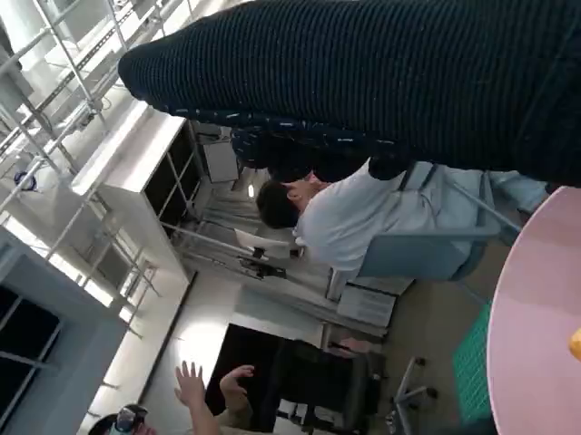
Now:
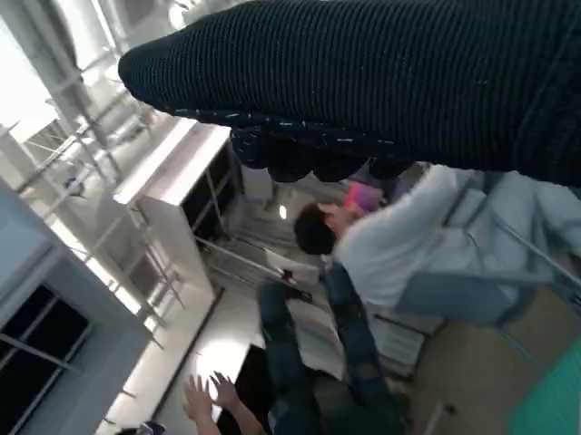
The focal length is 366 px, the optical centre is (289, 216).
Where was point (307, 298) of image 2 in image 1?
[280, 273]
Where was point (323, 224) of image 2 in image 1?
[286, 198]
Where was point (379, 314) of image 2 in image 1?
[349, 280]
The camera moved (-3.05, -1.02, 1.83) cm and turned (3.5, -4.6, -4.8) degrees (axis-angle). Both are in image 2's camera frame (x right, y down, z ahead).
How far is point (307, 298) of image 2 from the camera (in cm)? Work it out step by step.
Match in image 1: (280, 273)
Lens distortion: small
Corrected for the turn = (280, 273) rotated by (-3.5, 4.6, 4.8) degrees = (304, 296)
Shift in x = 304 - 307 = -3 px, too small to triangulate
Depth by eye ≈ 398.9 cm
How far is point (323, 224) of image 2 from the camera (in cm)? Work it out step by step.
Match in image 1: (286, 198)
Lens distortion: small
Corrected for the turn = (286, 198) rotated by (-3.5, 4.6, 4.8) degrees = (316, 221)
Shift in x = 316 - 323 = -7 px, too small to triangulate
Depth by eye ≈ 145.2 cm
